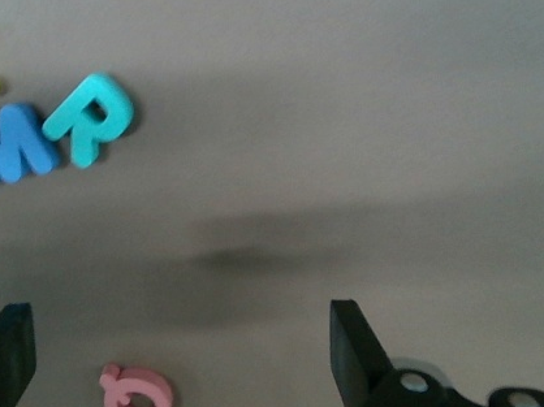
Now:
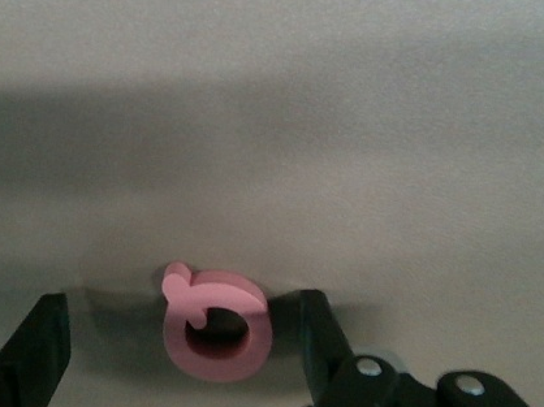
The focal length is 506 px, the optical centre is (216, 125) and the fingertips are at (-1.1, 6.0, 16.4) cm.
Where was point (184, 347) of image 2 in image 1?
out of view
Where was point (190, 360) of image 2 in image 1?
out of view
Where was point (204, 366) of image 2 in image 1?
out of view
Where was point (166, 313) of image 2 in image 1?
[104, 397]
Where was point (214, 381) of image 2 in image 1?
out of view
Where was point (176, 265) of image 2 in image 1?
[109, 366]
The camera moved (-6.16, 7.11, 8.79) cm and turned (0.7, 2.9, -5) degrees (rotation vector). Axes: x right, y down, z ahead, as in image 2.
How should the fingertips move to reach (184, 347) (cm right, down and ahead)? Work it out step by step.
Same point in image 1: out of view, so can't triangulate
Estimated depth ≈ 14.4 cm
Right of the camera = (x - centre x) × depth / focal length = (184 - 216) × 14.4 / 506 = -0.9 cm
Down from the camera = (y - centre y) × depth / focal length = (347 - 125) × 14.4 / 506 = 6.3 cm
From the fingertips = (right, down, depth) - fingertips = (-0.9, 6.3, 14.4) - (-1.1, 6.0, 16.4) = (0.2, 0.3, -2.0) cm
Between the fingers? yes
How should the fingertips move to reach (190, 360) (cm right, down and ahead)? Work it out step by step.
Same point in image 1: out of view, so can't triangulate
Estimated depth ≈ 14.5 cm
Right of the camera = (x - centre x) × depth / focal length = (190 - 216) × 14.5 / 506 = -0.7 cm
Down from the camera = (y - centre y) × depth / focal length = (360 - 125) × 14.5 / 506 = 6.7 cm
From the fingertips = (right, down, depth) - fingertips = (-0.7, 6.7, 14.5) - (-1.1, 6.0, 16.4) = (0.4, 0.7, -1.9) cm
Between the fingers? yes
